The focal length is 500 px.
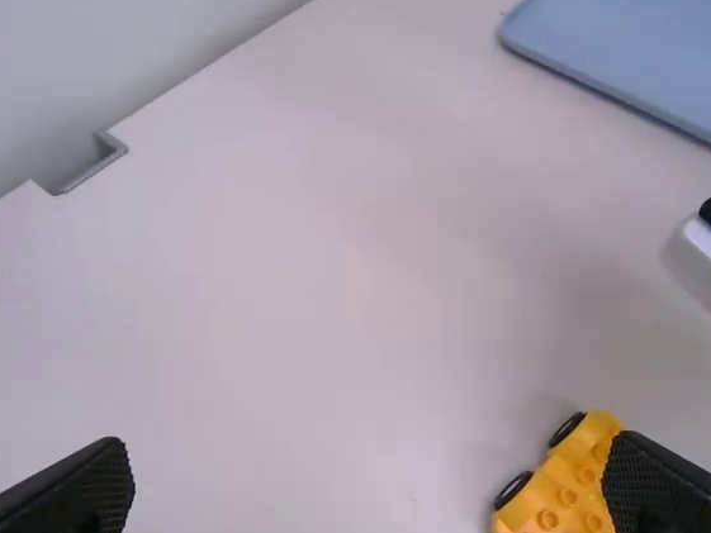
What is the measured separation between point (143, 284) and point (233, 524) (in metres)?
0.161

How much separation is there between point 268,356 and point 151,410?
7.1 centimetres

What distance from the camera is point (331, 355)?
303mm

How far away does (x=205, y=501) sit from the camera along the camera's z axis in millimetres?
254

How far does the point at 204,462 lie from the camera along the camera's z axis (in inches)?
10.43

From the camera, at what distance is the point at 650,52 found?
49.2cm

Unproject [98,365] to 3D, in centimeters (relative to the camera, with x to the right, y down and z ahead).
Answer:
(-15.2, 5.8, 29.2)

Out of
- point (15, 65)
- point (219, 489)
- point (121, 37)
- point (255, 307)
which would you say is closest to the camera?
point (219, 489)

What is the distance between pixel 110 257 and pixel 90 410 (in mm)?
105

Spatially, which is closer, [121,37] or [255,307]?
[255,307]

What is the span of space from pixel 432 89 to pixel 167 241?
0.873 feet

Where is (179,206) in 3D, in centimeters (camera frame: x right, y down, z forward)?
(-12.7, -4.3, 36.1)

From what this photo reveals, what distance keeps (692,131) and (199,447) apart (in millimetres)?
463

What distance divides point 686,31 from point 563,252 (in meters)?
0.350

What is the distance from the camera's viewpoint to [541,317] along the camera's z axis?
1.066 ft

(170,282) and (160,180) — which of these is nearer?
(170,282)

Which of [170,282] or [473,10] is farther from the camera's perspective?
[473,10]

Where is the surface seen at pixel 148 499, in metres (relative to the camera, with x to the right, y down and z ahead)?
(-0.107, 0.121, 0.254)

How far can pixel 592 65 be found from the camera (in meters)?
0.476

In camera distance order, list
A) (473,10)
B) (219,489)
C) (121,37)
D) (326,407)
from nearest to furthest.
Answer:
(219,489), (326,407), (121,37), (473,10)

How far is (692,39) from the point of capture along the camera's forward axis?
0.509m

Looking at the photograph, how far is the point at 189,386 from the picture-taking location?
0.288 metres

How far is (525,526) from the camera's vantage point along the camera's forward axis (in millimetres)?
235
